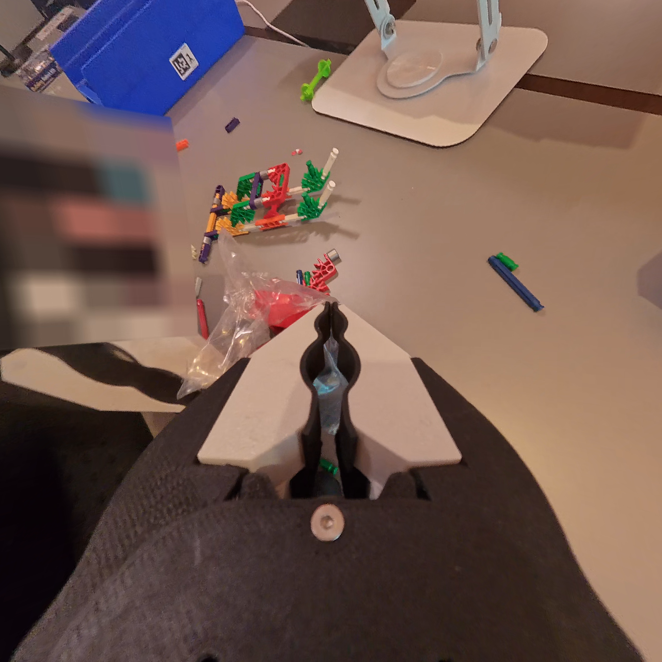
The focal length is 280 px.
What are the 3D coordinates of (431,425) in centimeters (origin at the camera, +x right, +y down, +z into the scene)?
(2.6, 2.4, 7.2)

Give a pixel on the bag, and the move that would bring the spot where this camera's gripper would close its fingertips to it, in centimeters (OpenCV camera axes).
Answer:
(229, 322), offset (-5.1, 1.1, -1.4)

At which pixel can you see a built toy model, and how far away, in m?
(265,200), 0.279 m

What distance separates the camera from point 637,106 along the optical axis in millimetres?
233

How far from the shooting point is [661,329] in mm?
178

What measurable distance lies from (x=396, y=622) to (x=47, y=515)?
13.61 inches

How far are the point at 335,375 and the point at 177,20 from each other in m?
0.620

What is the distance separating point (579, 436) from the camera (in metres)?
0.173

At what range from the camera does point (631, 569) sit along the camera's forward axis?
148 millimetres

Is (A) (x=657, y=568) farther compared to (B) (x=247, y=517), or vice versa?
(A) (x=657, y=568)

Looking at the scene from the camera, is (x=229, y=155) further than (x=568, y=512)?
Yes

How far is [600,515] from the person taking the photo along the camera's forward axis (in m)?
0.159

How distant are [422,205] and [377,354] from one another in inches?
8.88

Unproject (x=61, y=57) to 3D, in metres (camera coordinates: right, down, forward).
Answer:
(-0.486, -0.494, 0.501)

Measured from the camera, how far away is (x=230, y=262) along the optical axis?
169mm

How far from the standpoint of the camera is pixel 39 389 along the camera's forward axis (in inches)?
4.97

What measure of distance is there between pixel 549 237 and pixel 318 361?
0.226 metres

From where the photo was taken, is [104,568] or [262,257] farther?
[262,257]

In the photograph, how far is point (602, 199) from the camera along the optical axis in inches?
8.50
